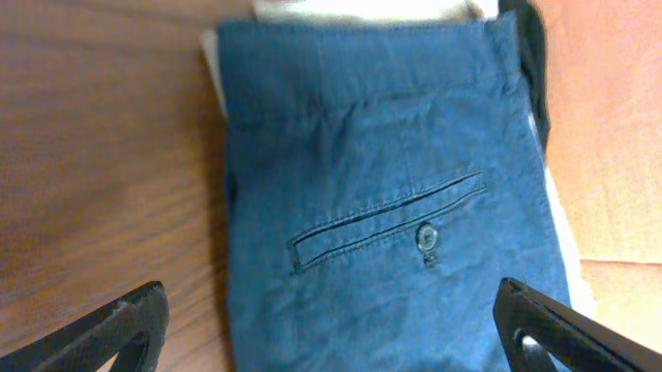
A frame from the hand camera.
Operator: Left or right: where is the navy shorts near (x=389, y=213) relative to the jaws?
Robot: right
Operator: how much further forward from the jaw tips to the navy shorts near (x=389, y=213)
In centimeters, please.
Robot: 7.6
